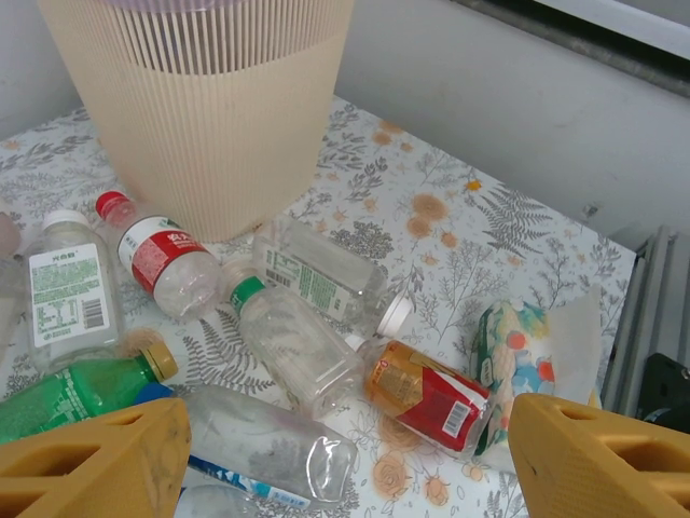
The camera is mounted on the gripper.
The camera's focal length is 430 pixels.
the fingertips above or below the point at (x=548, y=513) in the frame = Above.
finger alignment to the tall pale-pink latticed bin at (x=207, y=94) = Left 4.0 inches; up 1.9 inches.
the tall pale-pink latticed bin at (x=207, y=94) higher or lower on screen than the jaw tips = Higher.
